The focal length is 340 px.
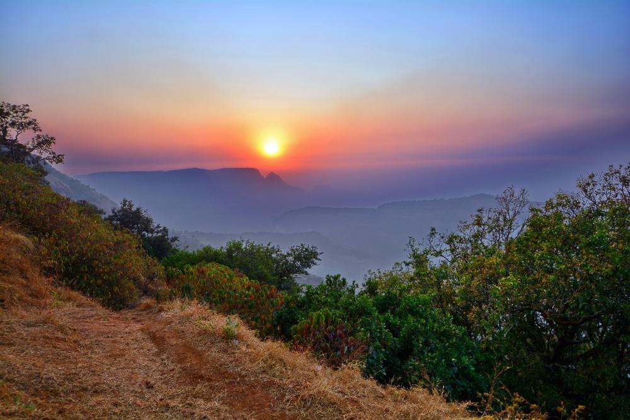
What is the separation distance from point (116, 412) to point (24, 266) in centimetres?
723

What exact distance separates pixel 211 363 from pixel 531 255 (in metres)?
10.2

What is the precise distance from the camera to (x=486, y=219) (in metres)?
20.3

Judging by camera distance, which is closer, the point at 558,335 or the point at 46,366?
the point at 46,366

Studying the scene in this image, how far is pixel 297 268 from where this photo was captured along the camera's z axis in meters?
31.8

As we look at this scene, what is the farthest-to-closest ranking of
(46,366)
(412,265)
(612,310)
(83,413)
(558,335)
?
(412,265) → (558,335) → (612,310) → (46,366) → (83,413)

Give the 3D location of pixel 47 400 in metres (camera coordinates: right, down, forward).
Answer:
(-3.70, 2.63, 4.67)

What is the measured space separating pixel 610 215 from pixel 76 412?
566 inches

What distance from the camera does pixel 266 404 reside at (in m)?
5.44

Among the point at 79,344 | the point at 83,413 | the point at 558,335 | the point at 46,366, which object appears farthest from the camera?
the point at 558,335

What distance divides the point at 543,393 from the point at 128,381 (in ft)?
37.5

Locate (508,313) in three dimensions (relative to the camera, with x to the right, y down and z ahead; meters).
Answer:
(6.05, 3.25, 10.55)

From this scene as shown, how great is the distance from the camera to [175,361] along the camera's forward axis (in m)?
6.66

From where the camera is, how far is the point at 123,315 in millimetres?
10039

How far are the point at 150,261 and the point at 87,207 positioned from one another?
10.2m

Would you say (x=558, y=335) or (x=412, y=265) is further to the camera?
(x=412, y=265)

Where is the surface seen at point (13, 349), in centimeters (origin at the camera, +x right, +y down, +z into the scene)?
(-522, 241, 585)

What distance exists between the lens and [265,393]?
5699mm

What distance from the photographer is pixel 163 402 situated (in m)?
5.18

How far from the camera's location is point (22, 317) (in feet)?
23.8

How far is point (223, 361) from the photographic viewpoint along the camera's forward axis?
6543 millimetres

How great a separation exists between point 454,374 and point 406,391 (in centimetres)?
183
